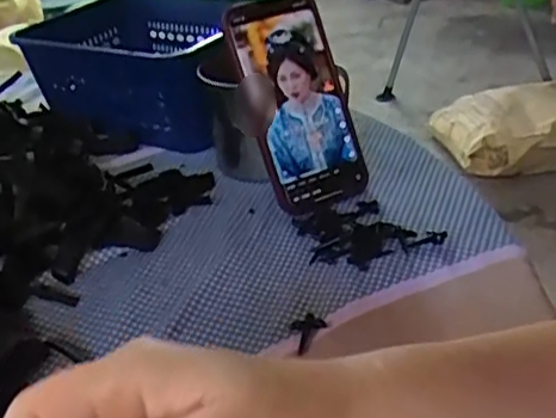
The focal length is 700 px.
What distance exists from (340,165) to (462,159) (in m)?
1.656

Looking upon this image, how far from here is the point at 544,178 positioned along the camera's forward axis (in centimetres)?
203.2

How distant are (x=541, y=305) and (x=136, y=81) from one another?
40.7 centimetres

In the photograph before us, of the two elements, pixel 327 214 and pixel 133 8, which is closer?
pixel 327 214

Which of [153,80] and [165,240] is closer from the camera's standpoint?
[165,240]

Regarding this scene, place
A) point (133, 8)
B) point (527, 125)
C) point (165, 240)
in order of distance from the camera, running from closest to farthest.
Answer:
point (165, 240) → point (133, 8) → point (527, 125)

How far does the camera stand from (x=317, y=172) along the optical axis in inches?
21.28

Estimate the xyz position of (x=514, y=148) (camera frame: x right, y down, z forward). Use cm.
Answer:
(68.5, -17.4, 202.3)

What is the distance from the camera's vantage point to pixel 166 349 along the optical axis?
21.8cm

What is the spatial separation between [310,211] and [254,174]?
0.082 m

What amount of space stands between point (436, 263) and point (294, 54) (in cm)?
19.6

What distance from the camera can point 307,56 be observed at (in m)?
0.547

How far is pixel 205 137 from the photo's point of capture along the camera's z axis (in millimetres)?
626

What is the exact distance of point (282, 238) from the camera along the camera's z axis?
1.710ft

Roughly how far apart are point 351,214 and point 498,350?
266mm

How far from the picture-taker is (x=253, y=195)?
1.872ft

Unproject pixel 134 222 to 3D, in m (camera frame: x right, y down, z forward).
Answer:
(-0.112, 0.011, 0.550)

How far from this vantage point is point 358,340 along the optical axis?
1.334 ft

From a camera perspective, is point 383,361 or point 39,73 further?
point 39,73

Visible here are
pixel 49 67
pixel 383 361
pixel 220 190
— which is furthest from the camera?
pixel 49 67

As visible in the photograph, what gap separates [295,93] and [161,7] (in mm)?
347

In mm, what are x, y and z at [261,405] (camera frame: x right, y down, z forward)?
(-5, 56, 199)

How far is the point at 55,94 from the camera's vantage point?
2.448 ft
